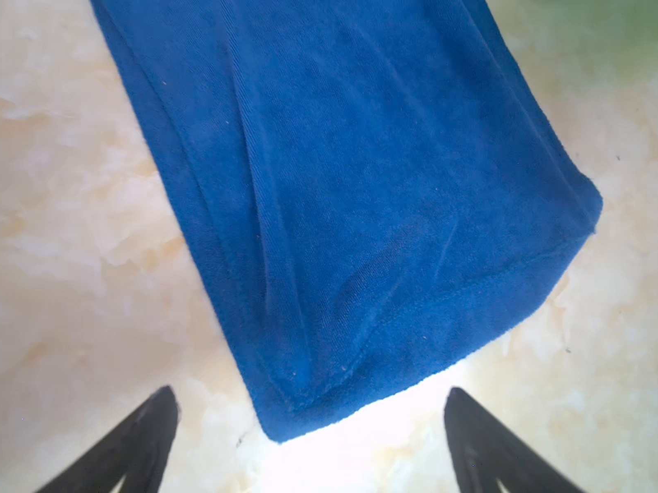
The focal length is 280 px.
**how far should the hand go to the side and up or down to be in front of the blue towel at column 385, row 202
(in cm)**
Centering the claw on the blue towel at column 385, row 202 means moving it 5.6 centimeters to the right and 2.7 centimeters up.

**What is the remaining forward travel for the fingers to reach the blue towel at column 385, row 202, in cm?**
Moving straight along its axis, the tool tip reaches the level of the blue towel at column 385, row 202 after 12.3 centimeters.

